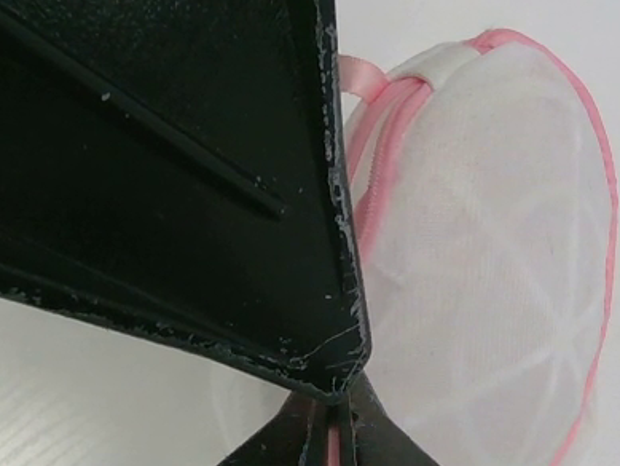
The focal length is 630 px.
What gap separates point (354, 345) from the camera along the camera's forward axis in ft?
0.341

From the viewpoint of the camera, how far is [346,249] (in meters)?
0.098

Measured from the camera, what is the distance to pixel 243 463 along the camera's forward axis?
0.087m

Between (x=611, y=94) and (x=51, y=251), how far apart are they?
37.7 centimetres

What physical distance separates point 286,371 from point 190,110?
4.3cm

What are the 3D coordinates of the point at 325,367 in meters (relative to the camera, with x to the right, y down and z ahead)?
(0.003, 0.022, 0.103)

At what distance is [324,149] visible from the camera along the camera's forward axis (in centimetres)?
9.1

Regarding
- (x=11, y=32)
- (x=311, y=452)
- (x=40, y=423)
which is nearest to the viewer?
(x=11, y=32)

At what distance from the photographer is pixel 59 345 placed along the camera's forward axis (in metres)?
0.241

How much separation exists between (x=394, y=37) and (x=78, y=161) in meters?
0.287

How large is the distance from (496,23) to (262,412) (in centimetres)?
25.7

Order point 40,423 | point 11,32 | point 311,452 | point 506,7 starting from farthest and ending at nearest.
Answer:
point 506,7 > point 40,423 > point 311,452 > point 11,32

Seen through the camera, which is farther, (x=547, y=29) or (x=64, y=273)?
(x=547, y=29)

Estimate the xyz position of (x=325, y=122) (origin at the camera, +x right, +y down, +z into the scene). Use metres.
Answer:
(0.002, -0.015, 0.090)

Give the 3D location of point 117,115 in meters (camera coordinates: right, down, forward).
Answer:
(-0.023, -0.014, 0.077)

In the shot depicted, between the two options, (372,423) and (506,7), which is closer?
(372,423)

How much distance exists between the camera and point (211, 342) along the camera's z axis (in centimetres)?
9.0

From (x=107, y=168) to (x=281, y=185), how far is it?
0.024m

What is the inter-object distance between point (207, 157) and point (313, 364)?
0.039m

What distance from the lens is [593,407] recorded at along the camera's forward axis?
299 mm

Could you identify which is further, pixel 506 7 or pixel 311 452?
pixel 506 7

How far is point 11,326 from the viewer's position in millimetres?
238

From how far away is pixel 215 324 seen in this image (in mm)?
92
